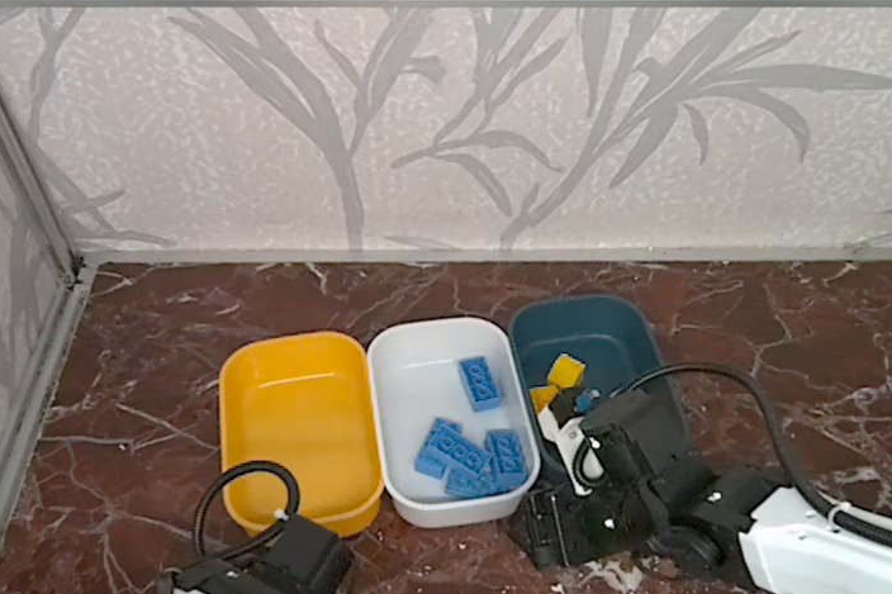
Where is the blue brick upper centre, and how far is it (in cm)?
(460, 483), 100.4 cm
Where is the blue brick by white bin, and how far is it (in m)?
(506, 448), 1.009 m
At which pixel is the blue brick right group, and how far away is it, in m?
(479, 379), 1.074 m
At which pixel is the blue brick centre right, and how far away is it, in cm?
(446, 446), 99.2 cm
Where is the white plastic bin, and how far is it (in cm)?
(417, 379), 109.4 cm
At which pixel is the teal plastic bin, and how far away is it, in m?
(616, 338), 1.125 m
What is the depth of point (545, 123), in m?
1.12
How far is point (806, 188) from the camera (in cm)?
120.2
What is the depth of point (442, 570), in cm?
95.4
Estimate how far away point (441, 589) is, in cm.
94.3
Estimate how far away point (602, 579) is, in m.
0.94
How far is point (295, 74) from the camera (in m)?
1.06
